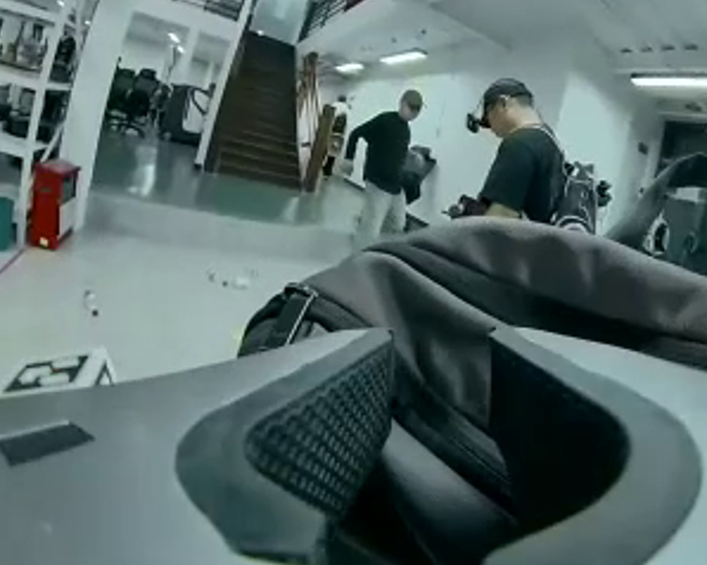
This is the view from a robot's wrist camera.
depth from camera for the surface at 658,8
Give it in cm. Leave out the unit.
158.4
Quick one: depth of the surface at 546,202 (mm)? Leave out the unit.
1000
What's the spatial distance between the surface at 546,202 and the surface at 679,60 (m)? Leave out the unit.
3.188
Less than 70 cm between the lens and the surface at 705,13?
no
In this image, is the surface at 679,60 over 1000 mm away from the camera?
yes
